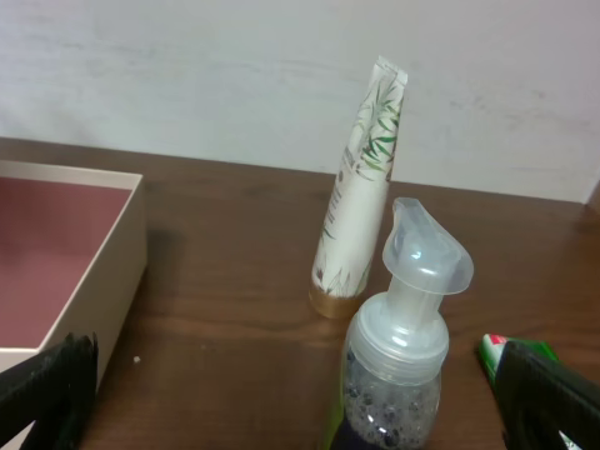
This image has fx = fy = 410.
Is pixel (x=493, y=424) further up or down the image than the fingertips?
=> In the image, pixel (x=493, y=424) appears further down.
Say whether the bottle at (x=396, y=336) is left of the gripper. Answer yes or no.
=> no
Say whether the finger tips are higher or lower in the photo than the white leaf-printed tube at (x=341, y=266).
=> In the photo, the finger tips appear lower than the white leaf-printed tube at (x=341, y=266).
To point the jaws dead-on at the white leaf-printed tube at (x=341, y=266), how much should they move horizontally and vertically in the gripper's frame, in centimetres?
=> Aligning the claw with the white leaf-printed tube at (x=341, y=266) in the gripper's own frame takes 3.6 centimetres right and 9.6 centimetres down.
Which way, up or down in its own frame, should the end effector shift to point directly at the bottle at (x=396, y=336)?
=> To aim directly at the bottle at (x=396, y=336), the end effector must shift, in its own frame, down.
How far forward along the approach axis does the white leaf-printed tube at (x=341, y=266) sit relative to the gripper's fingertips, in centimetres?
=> About 21.1 centimetres.
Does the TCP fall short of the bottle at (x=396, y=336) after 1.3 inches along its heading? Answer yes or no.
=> yes
